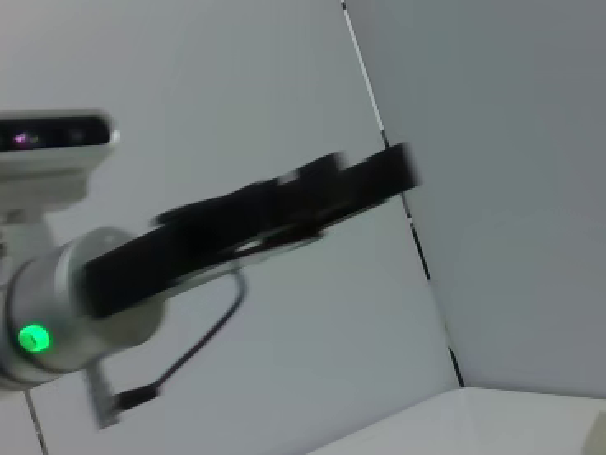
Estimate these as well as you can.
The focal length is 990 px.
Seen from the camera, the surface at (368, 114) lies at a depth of 40 inches.
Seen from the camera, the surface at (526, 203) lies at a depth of 33 inches.
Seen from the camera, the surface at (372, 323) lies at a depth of 39 inches.
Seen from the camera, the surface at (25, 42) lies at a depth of 35 inches.
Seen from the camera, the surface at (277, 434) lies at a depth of 38 inches.
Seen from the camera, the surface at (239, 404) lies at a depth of 37 inches.
